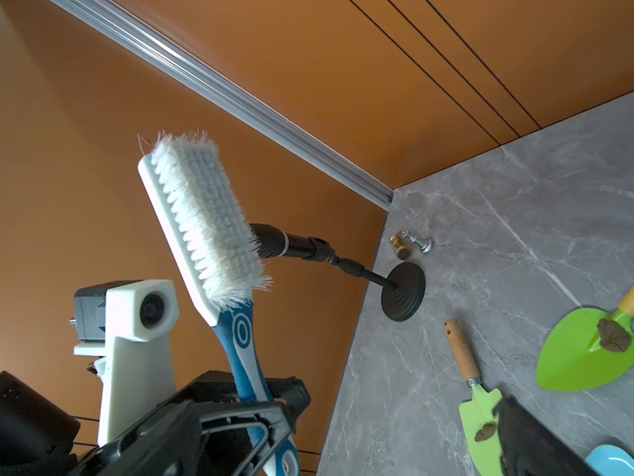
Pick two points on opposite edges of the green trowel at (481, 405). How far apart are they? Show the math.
Physical size ~ 5.3 cm
Edges: (459, 410), (497, 403)
Apparent size = sqrt((497 - 459)**2 + (410 - 403)**2) = 39 px
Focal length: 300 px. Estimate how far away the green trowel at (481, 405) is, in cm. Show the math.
Distance = focal length * physical size / apparent size = 300 * 5.3 / 39 = 40.8 cm
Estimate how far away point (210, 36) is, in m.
0.551
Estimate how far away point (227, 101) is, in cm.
65.1
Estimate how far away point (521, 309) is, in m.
0.401
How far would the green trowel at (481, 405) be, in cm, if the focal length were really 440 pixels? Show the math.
Distance = focal length * physical size / apparent size = 440 * 5.3 / 39 = 59.8 cm
